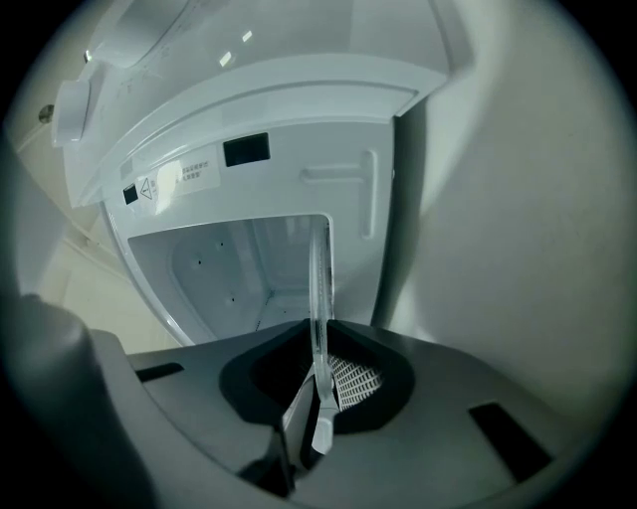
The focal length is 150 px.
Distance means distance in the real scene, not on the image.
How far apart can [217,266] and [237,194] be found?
0.236 metres

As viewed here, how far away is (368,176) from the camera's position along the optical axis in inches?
2.37

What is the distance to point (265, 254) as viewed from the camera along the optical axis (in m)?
0.372

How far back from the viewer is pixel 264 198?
0.064 metres

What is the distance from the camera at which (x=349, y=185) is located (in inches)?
2.45

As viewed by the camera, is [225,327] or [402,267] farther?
[225,327]

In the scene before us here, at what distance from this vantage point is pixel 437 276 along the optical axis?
0.065 metres

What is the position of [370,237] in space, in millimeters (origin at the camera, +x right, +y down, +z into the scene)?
(26, -7, 74)

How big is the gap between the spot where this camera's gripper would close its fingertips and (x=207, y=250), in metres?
0.217

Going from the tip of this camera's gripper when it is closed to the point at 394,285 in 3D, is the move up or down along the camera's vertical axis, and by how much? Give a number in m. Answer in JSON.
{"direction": "up", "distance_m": 0.027}

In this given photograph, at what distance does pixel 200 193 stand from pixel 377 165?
86mm

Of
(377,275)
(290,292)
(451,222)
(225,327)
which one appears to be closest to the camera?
(451,222)

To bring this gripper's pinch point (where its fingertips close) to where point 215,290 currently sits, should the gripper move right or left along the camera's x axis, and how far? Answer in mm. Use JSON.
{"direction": "left", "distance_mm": 174}

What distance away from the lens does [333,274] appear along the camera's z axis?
0.086m

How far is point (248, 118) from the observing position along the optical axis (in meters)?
0.046

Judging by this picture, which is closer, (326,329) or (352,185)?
(352,185)

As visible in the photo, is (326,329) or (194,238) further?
(194,238)

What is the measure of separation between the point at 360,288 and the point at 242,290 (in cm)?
30.8

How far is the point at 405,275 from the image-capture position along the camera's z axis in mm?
92

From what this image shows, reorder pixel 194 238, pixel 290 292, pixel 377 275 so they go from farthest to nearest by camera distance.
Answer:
pixel 290 292
pixel 194 238
pixel 377 275

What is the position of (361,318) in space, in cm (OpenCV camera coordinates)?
(3.1, 5.1, 10.6)

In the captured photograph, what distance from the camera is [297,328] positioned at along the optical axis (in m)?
0.088

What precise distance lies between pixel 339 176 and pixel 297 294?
1.278ft

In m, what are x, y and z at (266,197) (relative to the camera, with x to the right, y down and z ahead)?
(-0.025, -0.025, 0.064)

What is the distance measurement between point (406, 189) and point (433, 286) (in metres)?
0.058

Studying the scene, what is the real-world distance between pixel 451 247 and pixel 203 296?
279mm

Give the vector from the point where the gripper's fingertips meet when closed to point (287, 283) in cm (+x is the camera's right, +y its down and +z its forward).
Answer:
(-8.9, 3.9, 31.3)
